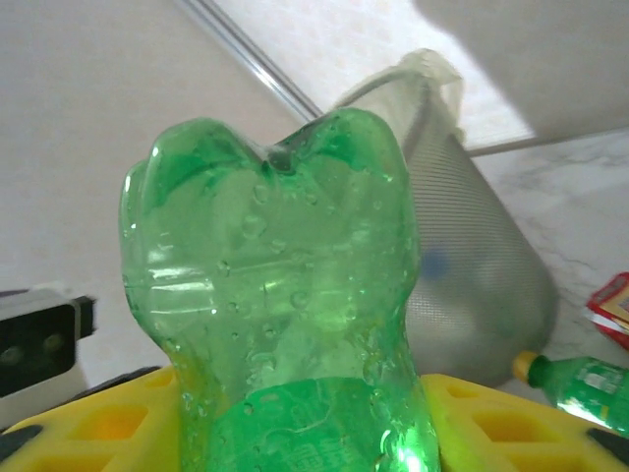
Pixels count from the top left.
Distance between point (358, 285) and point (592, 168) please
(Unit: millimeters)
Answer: Approximately 550 mm.
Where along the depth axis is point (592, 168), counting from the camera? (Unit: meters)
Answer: Approximately 0.491 m.
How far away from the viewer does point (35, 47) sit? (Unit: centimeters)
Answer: Approximately 62.9 cm.
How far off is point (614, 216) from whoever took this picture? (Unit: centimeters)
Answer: Approximately 43.1 cm.
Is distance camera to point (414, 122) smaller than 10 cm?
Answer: No.
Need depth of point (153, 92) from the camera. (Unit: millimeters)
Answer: Approximately 729 mm.
